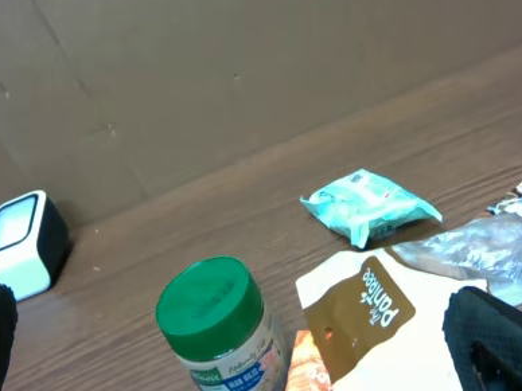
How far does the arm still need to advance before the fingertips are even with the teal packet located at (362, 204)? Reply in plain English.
For the fingertips to be even with the teal packet located at (362, 204), the arm must advance 262 mm.
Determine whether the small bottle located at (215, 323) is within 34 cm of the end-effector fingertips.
yes
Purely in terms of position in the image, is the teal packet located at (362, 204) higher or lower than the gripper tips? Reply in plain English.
The teal packet located at (362, 204) is higher in the image.
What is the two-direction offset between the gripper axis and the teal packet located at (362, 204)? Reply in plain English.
In the gripper's own frame, pointing the fingers straight at the teal packet located at (362, 204) calls for a shift of 106 mm to the right and 137 mm down.
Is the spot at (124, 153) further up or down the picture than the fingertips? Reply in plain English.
In the picture, the spot at (124, 153) appears further up.
